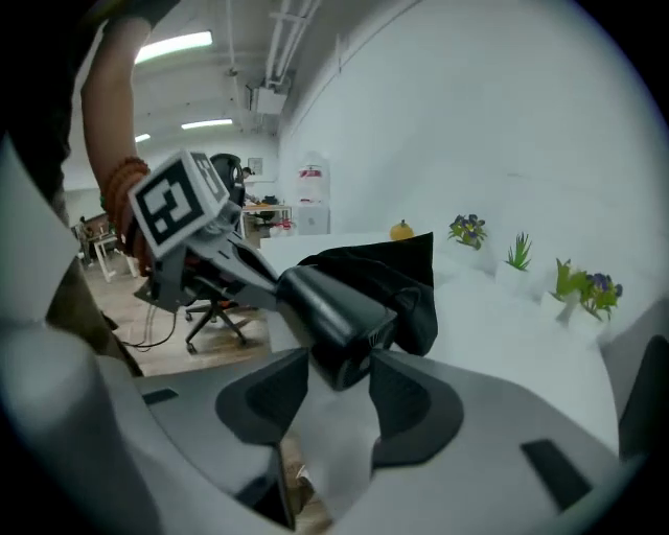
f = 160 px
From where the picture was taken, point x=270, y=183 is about 3975 millimetres away.
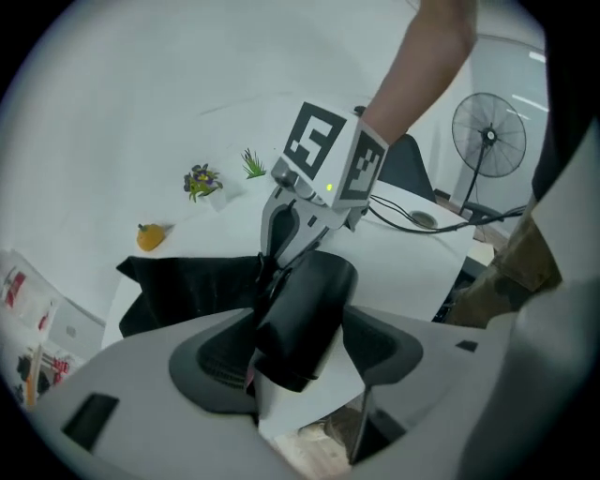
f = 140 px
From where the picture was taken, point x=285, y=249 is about 169 millimetres away.
